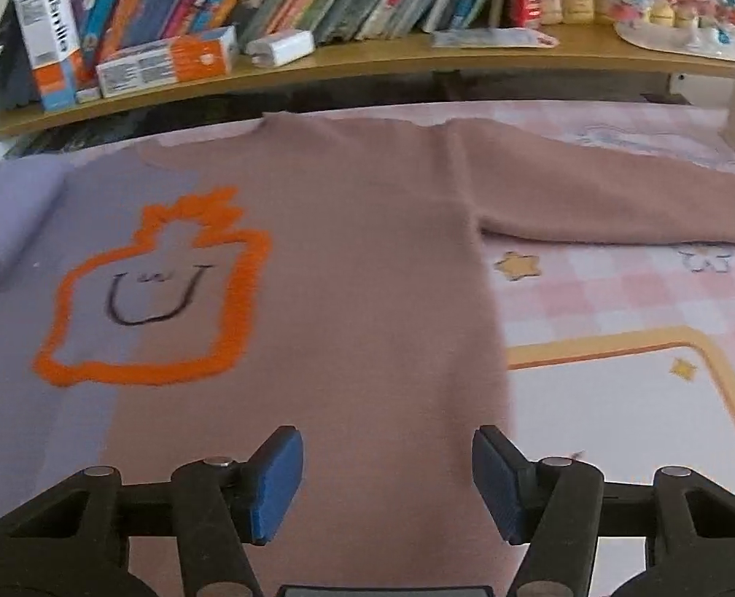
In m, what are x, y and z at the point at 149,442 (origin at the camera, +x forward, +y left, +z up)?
(0.226, 0.098, -0.064)

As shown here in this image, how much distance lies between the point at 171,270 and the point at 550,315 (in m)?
0.22

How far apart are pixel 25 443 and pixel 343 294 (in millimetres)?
185

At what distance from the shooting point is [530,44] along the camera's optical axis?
18.55 inches

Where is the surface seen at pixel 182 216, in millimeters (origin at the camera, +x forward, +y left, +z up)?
(365, 129, 57)

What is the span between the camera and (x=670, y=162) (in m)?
0.36

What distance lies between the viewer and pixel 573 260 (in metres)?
0.30

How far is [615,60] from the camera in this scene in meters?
0.47

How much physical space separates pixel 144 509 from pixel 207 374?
6.95 inches

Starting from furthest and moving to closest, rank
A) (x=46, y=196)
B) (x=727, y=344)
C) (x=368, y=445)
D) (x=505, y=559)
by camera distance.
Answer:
(x=46, y=196) > (x=727, y=344) > (x=368, y=445) > (x=505, y=559)

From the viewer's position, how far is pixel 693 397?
0.722 feet

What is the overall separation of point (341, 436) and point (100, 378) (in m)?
0.13

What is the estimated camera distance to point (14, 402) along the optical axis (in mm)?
249

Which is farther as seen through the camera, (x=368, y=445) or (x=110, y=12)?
(x=110, y=12)

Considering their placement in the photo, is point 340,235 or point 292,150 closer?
point 340,235

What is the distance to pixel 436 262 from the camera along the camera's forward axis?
293 mm

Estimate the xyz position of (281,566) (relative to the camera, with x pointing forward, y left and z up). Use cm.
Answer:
(18.0, 3.2, -9.7)

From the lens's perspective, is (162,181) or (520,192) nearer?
(520,192)

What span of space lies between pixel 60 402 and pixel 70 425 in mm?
20

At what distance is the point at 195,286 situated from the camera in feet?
1.00

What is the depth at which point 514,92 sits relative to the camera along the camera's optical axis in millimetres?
645

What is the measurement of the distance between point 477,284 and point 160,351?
0.17m

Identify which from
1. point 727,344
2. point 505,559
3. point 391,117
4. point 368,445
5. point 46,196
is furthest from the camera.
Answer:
point 391,117
